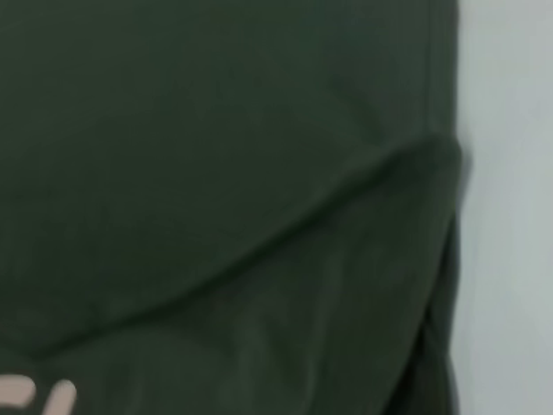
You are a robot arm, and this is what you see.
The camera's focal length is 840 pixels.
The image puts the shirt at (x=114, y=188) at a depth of 0.41 meters.
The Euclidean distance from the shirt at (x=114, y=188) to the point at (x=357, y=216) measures 0.13 meters.
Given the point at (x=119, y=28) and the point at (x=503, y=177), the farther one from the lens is the point at (x=119, y=28).
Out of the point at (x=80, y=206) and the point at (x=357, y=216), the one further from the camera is the point at (x=80, y=206).
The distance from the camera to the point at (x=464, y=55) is 0.37 meters.
